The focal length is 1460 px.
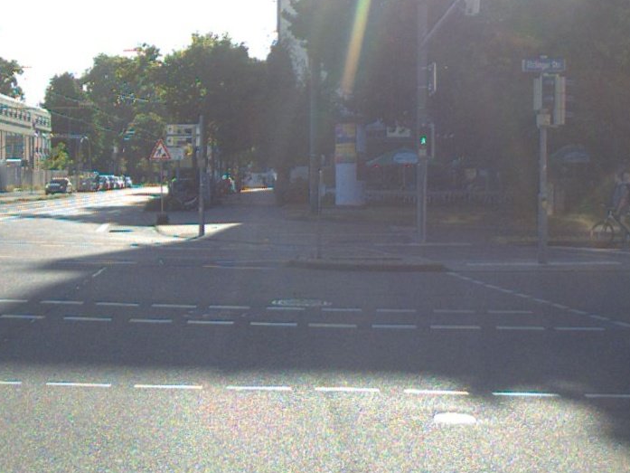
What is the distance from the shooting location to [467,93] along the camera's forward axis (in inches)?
1761

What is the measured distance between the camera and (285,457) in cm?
844

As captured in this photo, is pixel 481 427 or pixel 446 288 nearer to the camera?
pixel 481 427

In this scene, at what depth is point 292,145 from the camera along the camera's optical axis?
2824 inches

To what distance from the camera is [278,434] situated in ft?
30.7

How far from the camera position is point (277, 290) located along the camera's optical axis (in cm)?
2053

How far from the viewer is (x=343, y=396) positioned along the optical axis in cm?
1085

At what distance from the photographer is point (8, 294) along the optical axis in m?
19.0

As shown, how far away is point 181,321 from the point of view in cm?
1632

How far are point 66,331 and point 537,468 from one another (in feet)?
25.6

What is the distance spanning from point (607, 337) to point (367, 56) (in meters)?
36.6

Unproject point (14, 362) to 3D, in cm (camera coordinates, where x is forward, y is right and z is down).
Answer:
(1254, -258, 103)

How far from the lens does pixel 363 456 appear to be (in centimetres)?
859

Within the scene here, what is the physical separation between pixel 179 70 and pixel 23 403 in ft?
219

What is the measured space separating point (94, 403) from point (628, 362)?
17.8 feet

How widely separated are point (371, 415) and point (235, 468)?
2095 mm

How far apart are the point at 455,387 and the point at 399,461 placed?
122 inches

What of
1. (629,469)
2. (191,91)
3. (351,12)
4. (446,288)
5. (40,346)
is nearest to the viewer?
(629,469)

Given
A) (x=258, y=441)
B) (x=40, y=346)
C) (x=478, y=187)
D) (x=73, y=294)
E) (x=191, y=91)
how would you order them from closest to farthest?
(x=258, y=441) < (x=40, y=346) < (x=73, y=294) < (x=478, y=187) < (x=191, y=91)

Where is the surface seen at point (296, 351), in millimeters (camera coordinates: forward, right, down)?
(13794, -167, 1027)

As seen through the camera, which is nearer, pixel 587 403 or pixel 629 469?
pixel 629 469

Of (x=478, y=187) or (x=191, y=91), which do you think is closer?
(x=478, y=187)

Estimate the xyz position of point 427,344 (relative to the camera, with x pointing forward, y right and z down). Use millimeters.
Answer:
(14563, 1115, 1017)
